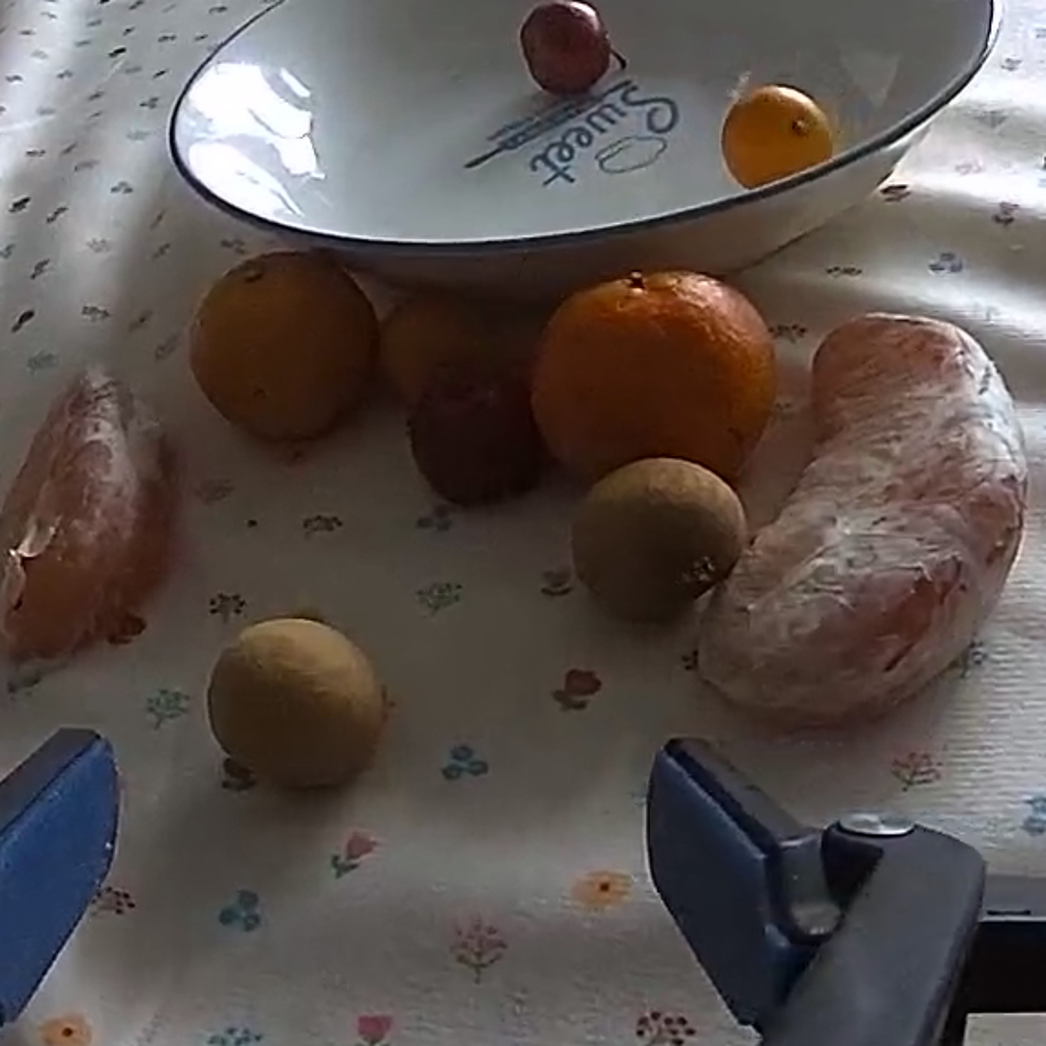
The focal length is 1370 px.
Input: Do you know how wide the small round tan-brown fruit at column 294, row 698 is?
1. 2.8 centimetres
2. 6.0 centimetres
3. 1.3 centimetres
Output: 1
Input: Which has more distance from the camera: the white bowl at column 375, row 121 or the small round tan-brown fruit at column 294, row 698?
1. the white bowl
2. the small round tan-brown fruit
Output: 1
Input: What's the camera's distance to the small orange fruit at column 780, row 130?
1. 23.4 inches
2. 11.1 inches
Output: 2
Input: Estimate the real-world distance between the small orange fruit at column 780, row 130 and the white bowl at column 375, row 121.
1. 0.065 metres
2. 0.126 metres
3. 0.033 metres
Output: 2
